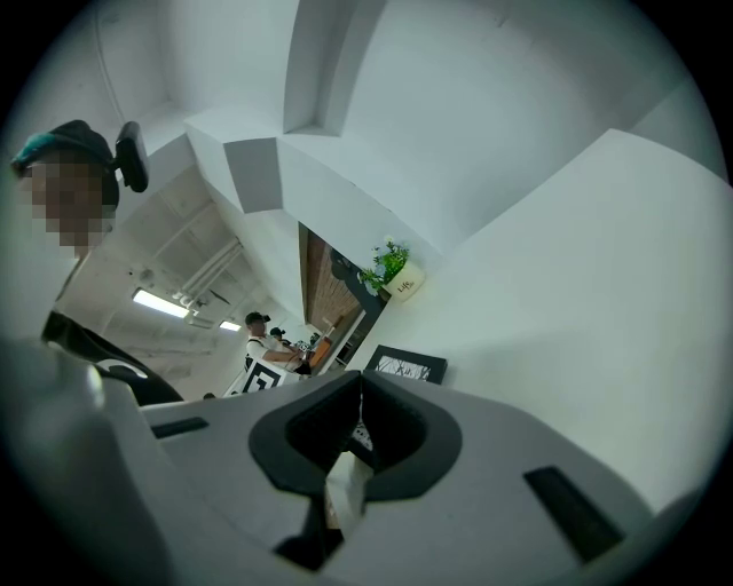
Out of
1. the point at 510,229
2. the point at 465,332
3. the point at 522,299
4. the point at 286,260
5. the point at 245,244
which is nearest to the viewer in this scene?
the point at 522,299

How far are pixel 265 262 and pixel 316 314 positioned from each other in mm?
1671

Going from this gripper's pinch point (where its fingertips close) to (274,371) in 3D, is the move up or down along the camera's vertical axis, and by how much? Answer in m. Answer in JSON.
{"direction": "down", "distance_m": 0.056}

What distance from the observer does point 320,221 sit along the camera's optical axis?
734 millimetres

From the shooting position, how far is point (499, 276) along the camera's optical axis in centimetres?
22.3

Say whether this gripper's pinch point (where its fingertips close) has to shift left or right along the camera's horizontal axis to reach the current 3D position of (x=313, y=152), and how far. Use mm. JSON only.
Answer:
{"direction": "left", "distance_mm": 170}

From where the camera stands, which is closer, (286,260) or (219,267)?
(286,260)

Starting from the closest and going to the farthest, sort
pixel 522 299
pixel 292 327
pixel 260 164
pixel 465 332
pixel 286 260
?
pixel 522 299 < pixel 465 332 < pixel 260 164 < pixel 286 260 < pixel 292 327

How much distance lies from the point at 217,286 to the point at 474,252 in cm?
425.3

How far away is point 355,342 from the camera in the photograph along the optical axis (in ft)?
5.129

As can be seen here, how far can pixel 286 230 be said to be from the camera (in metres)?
1.151

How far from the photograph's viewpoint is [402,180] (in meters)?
0.550

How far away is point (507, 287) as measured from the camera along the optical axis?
19.5cm

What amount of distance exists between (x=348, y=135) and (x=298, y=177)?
250mm

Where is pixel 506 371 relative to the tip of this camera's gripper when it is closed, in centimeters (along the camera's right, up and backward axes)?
(14.0, -2.5, -2.2)

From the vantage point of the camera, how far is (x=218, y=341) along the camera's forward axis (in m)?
4.363

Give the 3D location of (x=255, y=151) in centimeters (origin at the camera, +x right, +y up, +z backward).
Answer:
(-41.5, 51.9, -48.3)

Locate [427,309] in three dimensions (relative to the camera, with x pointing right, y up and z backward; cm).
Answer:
(13.6, -4.5, -36.8)

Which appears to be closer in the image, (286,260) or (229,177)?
(229,177)

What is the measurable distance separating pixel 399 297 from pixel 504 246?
325 millimetres

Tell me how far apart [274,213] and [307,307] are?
2672 mm

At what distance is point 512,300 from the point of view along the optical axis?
0.576 ft

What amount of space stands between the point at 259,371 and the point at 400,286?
16.24 inches

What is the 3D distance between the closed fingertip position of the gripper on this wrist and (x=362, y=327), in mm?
1569

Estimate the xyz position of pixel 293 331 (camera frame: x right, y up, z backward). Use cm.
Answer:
(-223.5, -130.5, -502.9)

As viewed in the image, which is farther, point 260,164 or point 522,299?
point 260,164

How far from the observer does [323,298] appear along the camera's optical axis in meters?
2.414
